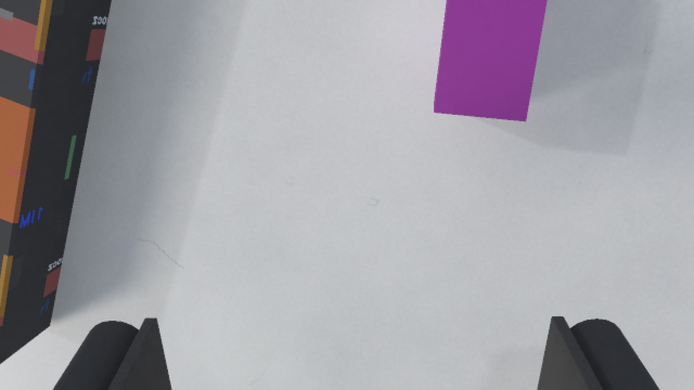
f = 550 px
end effector centering move for the block near 488,57: Right: 3 cm, up: 5 cm
lateral move to align with the spot at pixel 41,329: Left: 9 cm
fingertips → the spot at pixel 202,170: 7 cm
the block near 488,57 along-axis offset from the gripper tips: 3 cm
finger-to-spot at pixel 310,281 gap: 5 cm
